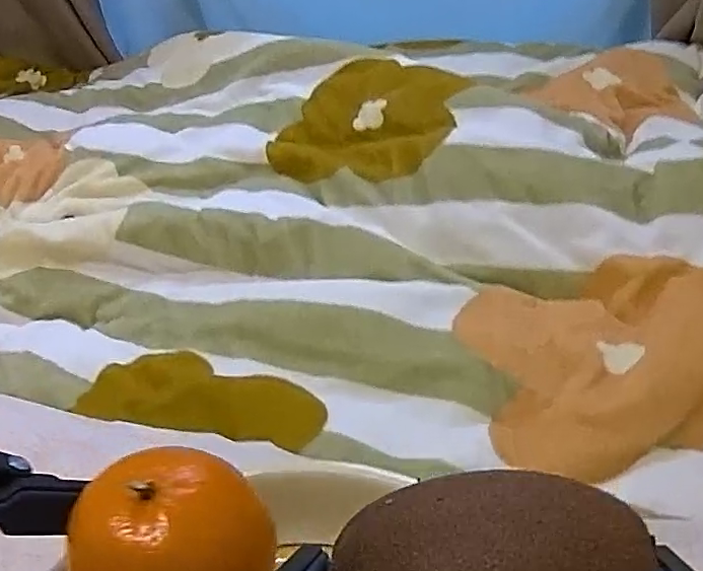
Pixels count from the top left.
(1) Which is at a greater distance from the camera, the spot at <465, 258> or the spot at <32, 140>? Reply in plain English.
Solution: Depth comparison of the spot at <465, 258> and the spot at <32, 140>: the farther is the spot at <32, 140>.
(2) Which is at a greater distance from the camera, the spot at <258, 226> or the spot at <587, 67>? Reply in plain English.
Solution: Depth comparison of the spot at <258, 226> and the spot at <587, 67>: the farther is the spot at <587, 67>.
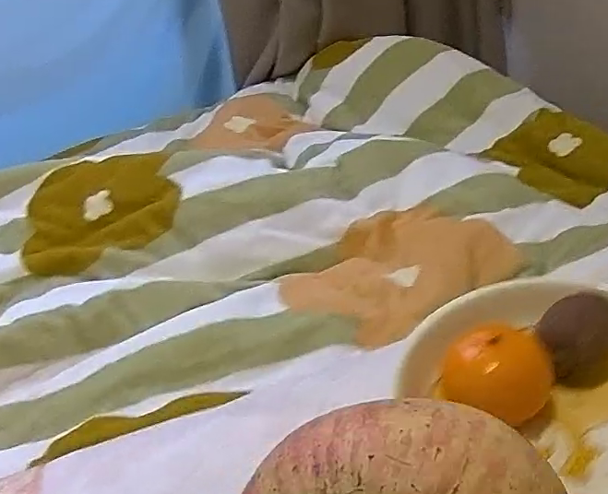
(3) Which is at a greater distance from the camera, the spot at <95, 297> or the spot at <279, 98>? Reply in plain English.
Solution: Depth comparison of the spot at <95, 297> and the spot at <279, 98>: the farther is the spot at <279, 98>.
(4) Which is at a greater distance from the camera, the spot at <458, 477> or the spot at <267, 135>? Reply in plain English.
Solution: Depth comparison of the spot at <458, 477> and the spot at <267, 135>: the farther is the spot at <267, 135>.
